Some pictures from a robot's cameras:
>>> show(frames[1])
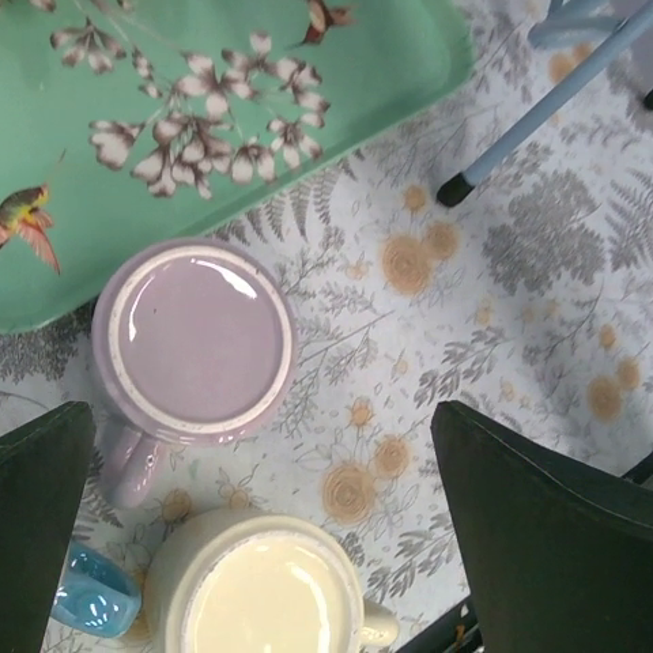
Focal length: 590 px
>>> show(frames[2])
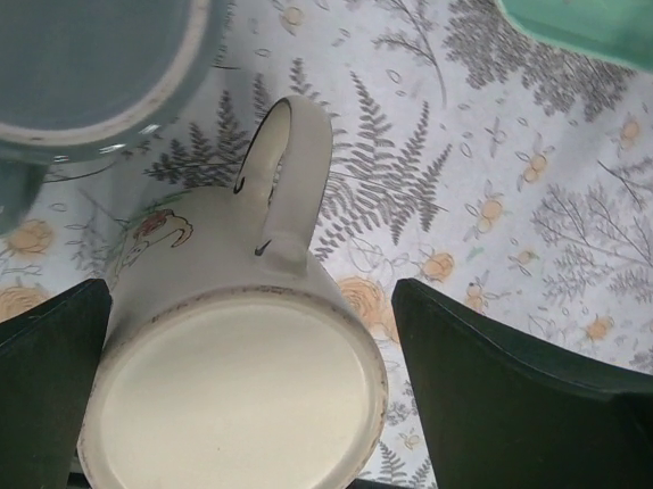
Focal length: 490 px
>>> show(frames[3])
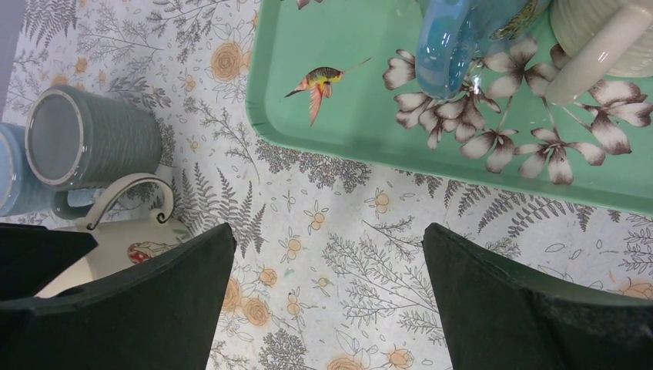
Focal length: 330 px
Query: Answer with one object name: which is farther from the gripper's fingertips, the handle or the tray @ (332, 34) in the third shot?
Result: tray
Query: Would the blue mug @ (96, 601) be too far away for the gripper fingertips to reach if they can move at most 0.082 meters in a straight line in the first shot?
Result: Yes.
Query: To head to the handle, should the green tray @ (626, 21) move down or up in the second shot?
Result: down
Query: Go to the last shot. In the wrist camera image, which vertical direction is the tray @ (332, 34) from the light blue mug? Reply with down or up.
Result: up
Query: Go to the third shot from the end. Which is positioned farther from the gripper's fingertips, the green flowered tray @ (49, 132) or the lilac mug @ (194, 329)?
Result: green flowered tray
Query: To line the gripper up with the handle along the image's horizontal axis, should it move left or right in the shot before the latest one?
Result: left
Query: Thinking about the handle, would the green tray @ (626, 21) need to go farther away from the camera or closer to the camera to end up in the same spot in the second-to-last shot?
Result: closer
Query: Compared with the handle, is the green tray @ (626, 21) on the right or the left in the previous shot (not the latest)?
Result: right
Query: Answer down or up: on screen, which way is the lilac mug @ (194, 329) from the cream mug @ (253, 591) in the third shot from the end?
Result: up
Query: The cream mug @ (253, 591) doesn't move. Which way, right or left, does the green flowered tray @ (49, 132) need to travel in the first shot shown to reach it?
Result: right
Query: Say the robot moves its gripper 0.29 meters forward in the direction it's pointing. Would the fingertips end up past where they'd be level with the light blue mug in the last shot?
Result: Yes.
